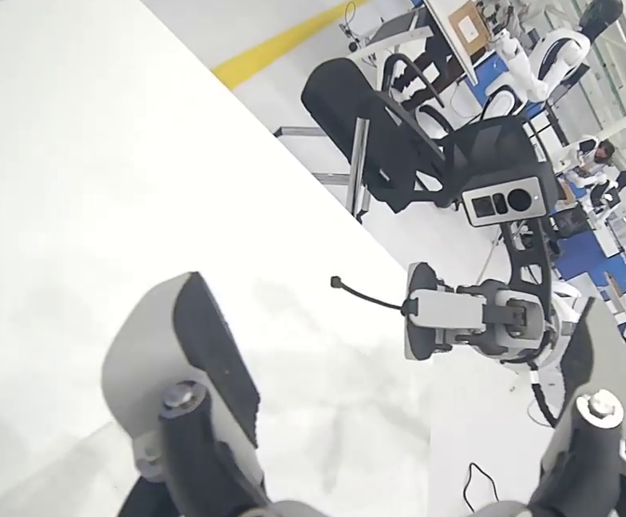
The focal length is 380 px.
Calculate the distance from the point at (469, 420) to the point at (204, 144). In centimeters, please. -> about 184.0 centimeters
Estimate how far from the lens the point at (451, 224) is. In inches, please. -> about 112.1 inches
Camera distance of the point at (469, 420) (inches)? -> about 69.0 inches
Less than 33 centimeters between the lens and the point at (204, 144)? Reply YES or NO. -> NO
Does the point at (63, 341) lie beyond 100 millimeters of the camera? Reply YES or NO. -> YES
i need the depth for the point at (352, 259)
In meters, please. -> about 0.530 meters
